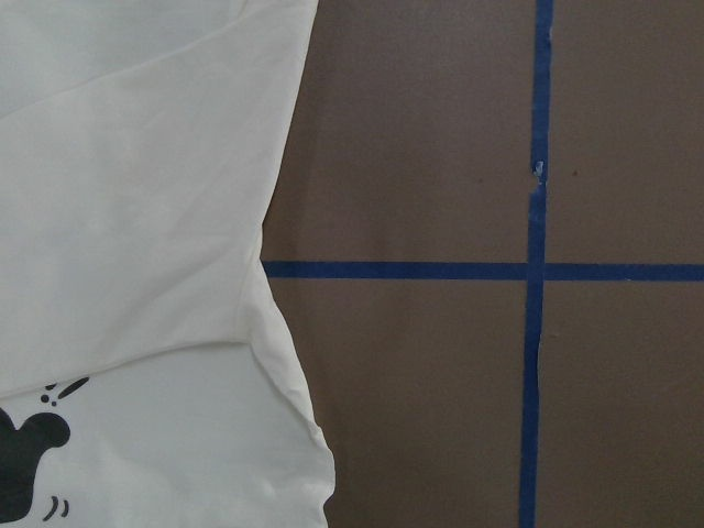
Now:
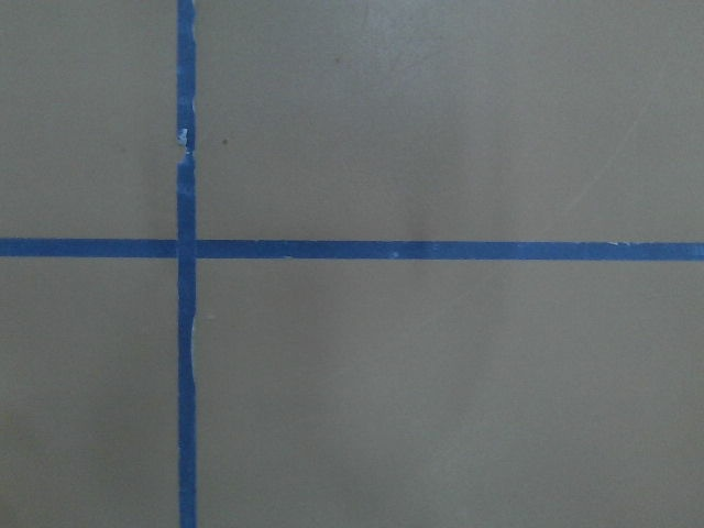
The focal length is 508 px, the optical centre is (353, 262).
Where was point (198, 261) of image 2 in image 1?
[545, 282]
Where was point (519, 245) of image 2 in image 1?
out of view
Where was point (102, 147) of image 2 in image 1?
[462, 178]
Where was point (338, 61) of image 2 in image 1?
[679, 98]
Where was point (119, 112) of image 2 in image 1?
[478, 145]
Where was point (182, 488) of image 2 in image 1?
[523, 492]
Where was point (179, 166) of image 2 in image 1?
[532, 196]
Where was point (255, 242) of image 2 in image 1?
[599, 265]
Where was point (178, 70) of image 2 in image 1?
[534, 107]
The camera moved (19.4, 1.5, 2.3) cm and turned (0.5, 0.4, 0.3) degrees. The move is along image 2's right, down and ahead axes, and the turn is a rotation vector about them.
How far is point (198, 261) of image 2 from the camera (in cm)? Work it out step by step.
Match in image 1: (545, 282)
Lens distortion: small
Corrected for the turn = (545, 282) rotated by (-0.5, -0.4, -0.3) degrees = (541, 285)
Shift in x = 541 - 198 = 343 px
Pixels from centre = 541 - 353 = 188 px
Depth = (focal length · move right - pixels from centre · move ahead) / shift = (508 · 19.4 - 188 · 2.3) / 343 = (9855.2 - 432.4) / 343 = 9422.8 / 343 = 27.5 cm
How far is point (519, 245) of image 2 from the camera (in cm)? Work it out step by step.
Match in image 1: out of view, so can't triangulate
Estimated depth ≈ 27.8 cm
